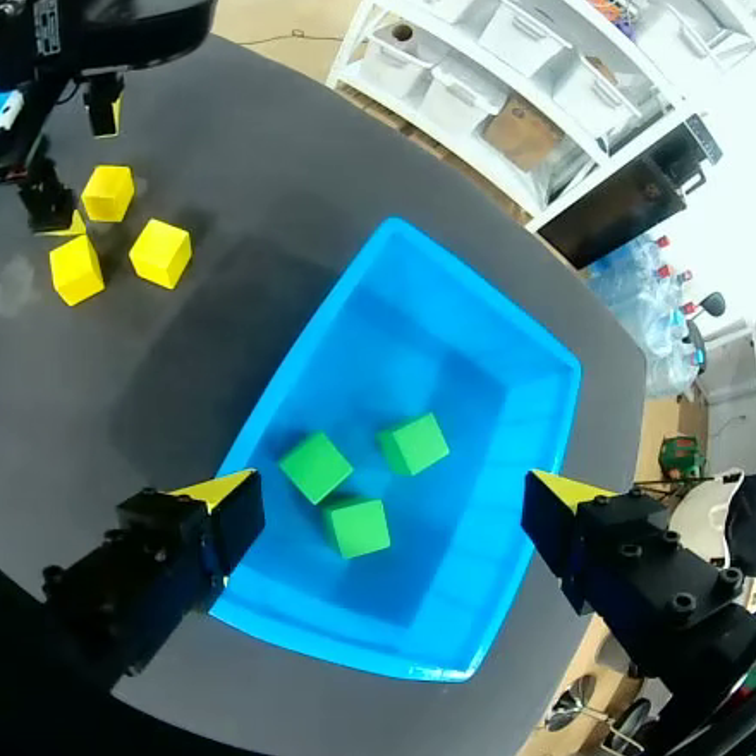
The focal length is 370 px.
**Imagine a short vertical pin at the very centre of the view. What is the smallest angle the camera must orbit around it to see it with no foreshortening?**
66 deg

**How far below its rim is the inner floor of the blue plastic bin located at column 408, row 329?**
6.9 centimetres

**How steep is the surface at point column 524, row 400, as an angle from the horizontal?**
83 deg

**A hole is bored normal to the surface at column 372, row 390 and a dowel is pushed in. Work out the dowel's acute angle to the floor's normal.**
1 deg

